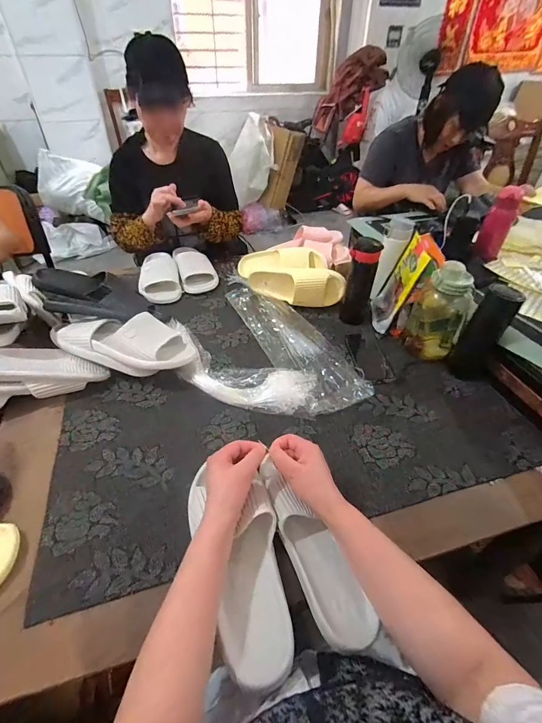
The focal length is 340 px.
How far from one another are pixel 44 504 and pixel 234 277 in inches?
29.03

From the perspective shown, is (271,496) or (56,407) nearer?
(271,496)

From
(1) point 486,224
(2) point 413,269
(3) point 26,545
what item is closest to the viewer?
(3) point 26,545

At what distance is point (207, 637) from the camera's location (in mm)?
383

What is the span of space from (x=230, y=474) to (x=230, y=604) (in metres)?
0.149

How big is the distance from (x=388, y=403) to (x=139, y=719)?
1.872 feet

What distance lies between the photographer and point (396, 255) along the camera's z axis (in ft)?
2.899

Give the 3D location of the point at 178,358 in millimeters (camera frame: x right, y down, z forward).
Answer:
(-192, -7, 705)

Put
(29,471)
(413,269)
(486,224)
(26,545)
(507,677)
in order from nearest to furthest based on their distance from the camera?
(507,677) < (26,545) < (29,471) < (413,269) < (486,224)

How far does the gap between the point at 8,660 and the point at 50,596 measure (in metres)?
0.063

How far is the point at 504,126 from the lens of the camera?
1851mm

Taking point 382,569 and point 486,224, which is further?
point 486,224

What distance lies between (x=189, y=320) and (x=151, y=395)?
26.0 centimetres

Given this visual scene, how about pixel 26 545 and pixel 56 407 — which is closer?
pixel 26 545

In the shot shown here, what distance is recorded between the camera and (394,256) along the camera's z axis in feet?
2.919

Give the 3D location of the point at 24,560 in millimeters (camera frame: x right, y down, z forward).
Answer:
(-332, 268, 466)

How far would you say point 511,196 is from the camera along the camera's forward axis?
852mm

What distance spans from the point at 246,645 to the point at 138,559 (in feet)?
0.581

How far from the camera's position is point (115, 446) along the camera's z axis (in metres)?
0.602

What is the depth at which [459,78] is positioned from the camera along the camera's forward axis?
3.574 feet

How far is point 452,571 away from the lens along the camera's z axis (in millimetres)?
1044

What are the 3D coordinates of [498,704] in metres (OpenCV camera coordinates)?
(0.194, 0.293, 0.313)

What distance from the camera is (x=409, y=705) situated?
0.310 meters
